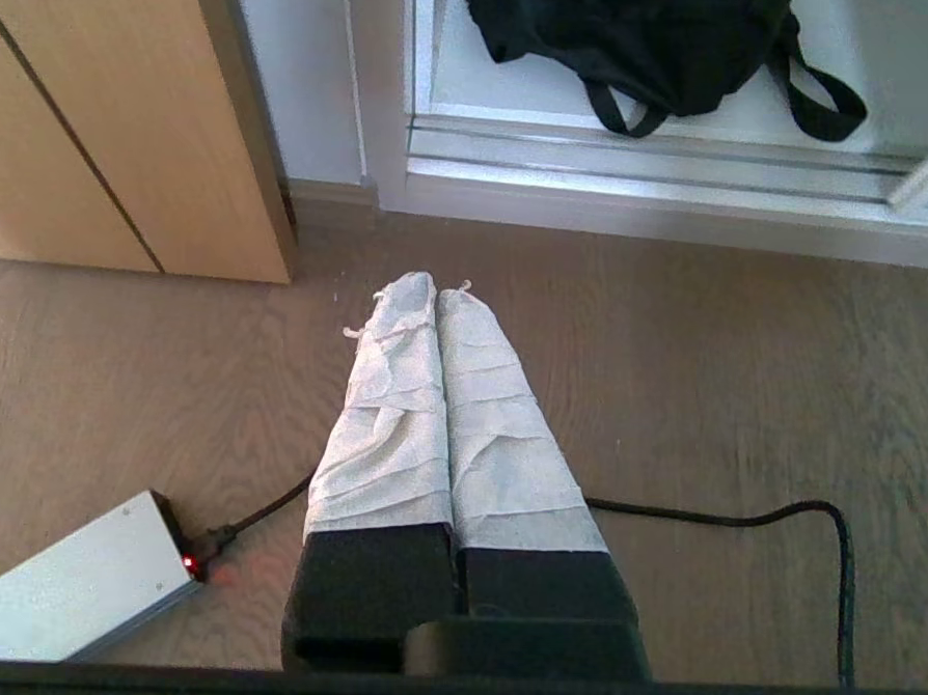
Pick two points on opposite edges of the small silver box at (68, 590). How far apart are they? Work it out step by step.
Physical size ≈ 10.7 cm
Edge pixels: (45, 550), (101, 645)
Apparent size = sqrt((101 - 45)^2 + (645 - 550)^2) = 110 px
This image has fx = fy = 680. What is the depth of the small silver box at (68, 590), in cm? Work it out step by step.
Distance from the camera = focal length * physical size / apparent size = 680 * 10.7 / 110 = 66.1 cm
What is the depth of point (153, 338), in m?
0.796
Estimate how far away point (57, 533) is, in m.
0.708
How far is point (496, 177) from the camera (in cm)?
78.5
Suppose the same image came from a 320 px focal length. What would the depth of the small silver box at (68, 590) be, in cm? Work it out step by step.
Distance from the camera = focal length * physical size / apparent size = 320 * 10.7 / 110 = 31.1 cm
